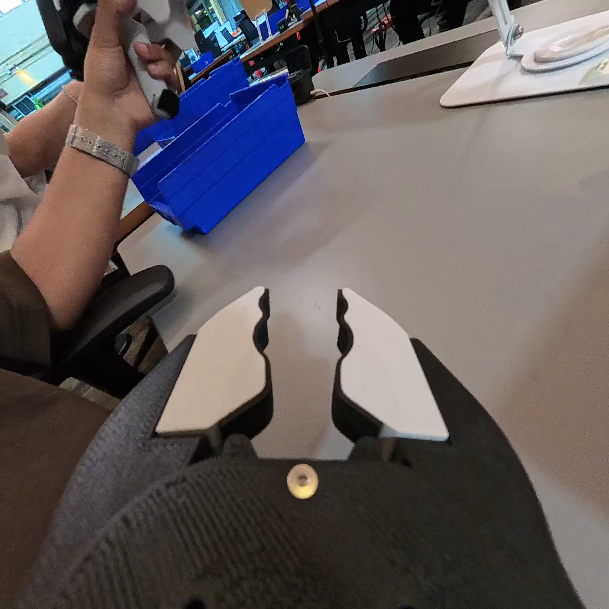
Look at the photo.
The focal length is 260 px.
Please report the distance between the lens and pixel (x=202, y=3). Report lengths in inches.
176.6
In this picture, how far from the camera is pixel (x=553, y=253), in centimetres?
17.5
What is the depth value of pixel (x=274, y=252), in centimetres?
32.1
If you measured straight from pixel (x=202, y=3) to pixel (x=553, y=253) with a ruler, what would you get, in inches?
278.5
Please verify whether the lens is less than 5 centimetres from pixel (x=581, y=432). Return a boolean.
False
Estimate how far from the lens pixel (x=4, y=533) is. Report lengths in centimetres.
16.2
